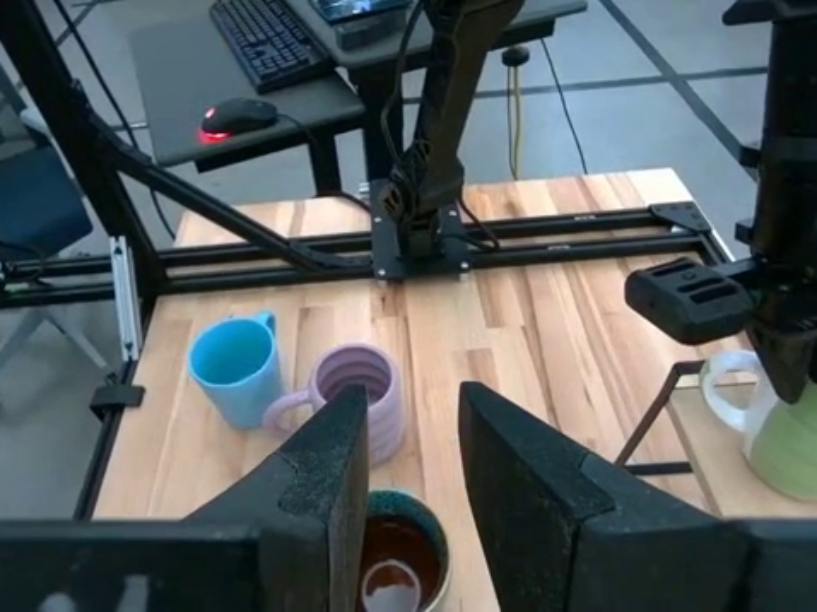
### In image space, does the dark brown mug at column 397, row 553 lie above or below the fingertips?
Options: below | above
below

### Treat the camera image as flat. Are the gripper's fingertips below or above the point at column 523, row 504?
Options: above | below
above

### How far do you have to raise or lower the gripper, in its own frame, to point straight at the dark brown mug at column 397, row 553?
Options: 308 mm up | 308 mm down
308 mm down

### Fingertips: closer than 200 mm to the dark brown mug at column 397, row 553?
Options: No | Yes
No

